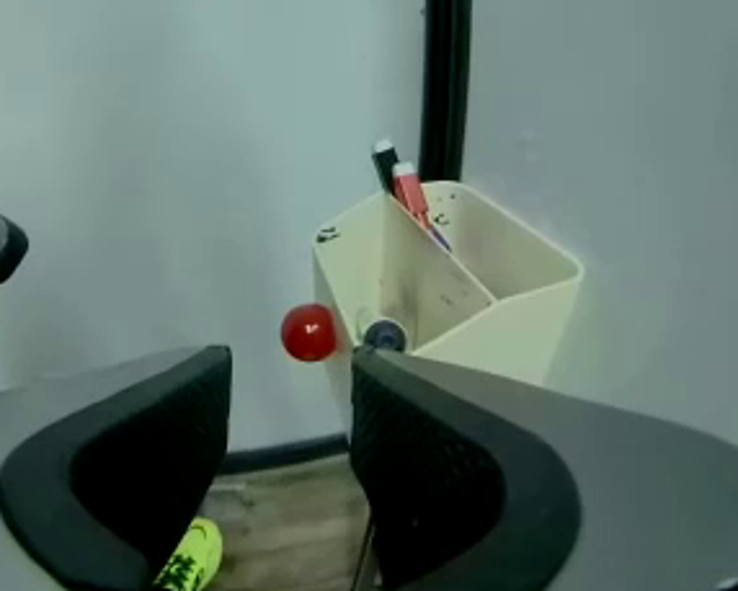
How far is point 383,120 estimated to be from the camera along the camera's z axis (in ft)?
2.122

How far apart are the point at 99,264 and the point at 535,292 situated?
71.6 centimetres

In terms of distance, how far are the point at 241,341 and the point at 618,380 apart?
74.4cm

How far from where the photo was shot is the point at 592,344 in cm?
17.5

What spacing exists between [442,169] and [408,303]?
9.4cm

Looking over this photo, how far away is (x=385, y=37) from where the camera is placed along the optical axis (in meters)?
0.564

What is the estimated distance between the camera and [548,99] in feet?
0.530

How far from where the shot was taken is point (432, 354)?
15.4cm

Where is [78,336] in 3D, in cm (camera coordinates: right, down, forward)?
(-56.9, 12.3, 68.7)

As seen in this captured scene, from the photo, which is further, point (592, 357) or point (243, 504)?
point (243, 504)

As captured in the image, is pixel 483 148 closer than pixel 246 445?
Yes

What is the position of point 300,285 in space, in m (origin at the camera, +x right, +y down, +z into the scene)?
(-0.134, -0.017, 0.780)

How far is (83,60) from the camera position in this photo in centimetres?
42.0

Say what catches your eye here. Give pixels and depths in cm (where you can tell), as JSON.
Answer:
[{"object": "lime-green shoe", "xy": [192, 556]}, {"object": "whiteboard markers", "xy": [408, 194], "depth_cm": 21.7}, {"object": "red magnet", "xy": [310, 329], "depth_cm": 19.8}, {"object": "cream holder", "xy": [501, 282], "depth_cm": 22.7}]

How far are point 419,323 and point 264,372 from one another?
717 millimetres

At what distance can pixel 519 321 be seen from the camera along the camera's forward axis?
0.164 meters

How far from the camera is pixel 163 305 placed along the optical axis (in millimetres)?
708

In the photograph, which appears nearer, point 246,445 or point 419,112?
point 419,112
